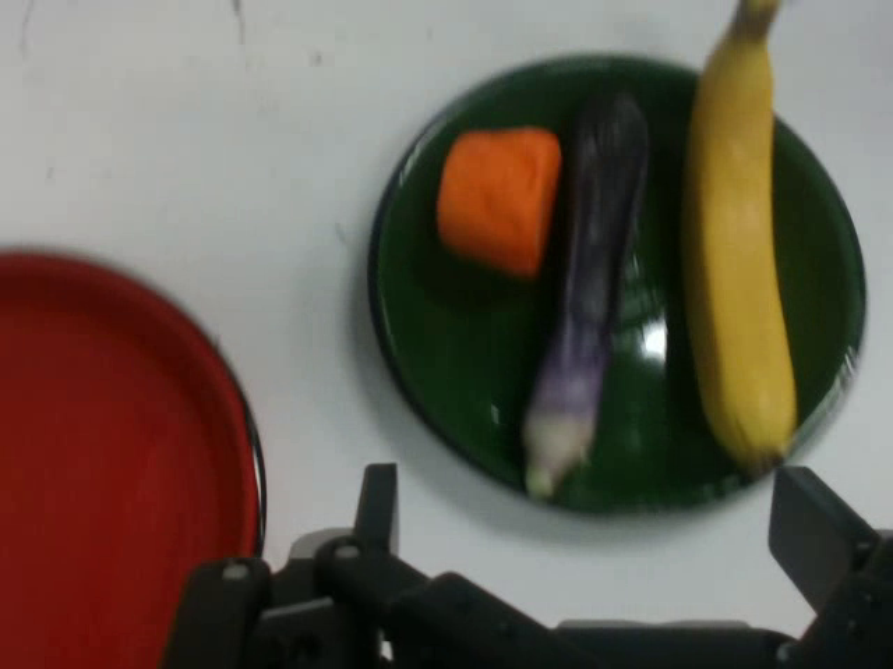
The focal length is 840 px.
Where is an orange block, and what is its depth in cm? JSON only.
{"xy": [500, 200], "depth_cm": 37.1}
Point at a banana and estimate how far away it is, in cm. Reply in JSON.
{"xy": [738, 265], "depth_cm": 35.5}
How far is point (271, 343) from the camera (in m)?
0.396
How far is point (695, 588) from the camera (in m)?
0.348
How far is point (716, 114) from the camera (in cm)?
37.4
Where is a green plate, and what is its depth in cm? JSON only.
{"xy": [417, 350], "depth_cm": 37.9}
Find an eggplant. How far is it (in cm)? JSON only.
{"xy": [588, 293], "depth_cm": 35.8}
